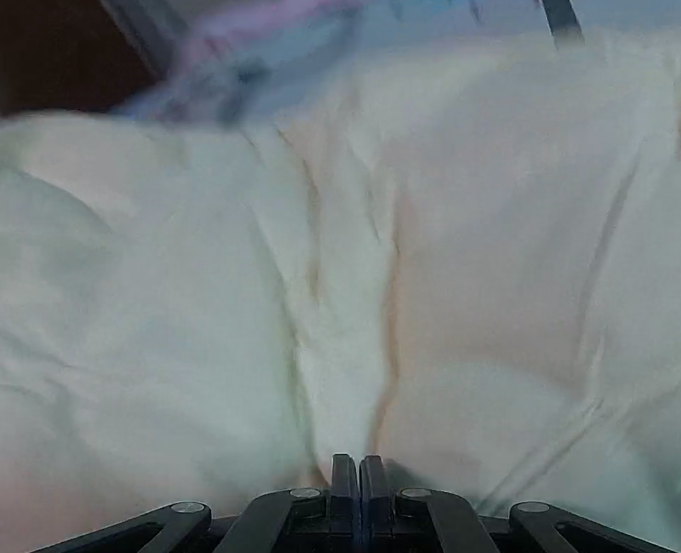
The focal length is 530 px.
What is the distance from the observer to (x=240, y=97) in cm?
52.0

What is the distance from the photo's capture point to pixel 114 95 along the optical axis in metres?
1.986

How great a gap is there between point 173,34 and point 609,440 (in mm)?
2000

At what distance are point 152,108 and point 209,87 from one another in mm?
109

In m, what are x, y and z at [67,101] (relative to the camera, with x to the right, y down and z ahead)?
(-1.168, -0.783, 2.019)

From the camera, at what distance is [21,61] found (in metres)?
1.866

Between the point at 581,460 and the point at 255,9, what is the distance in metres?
1.171

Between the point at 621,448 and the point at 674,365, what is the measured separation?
0.118 feet

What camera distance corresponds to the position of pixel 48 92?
198.2cm

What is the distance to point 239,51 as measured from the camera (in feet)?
2.115

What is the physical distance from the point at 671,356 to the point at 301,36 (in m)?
0.544

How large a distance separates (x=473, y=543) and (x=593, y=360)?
95 mm

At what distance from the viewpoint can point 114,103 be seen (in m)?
2.018

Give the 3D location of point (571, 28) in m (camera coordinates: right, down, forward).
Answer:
(0.174, -0.198, 0.358)

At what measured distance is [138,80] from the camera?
6.321 ft

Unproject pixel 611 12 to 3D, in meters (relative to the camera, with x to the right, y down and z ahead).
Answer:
(0.213, -0.220, 0.355)

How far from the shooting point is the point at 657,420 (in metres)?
0.144

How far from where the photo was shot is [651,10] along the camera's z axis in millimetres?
338
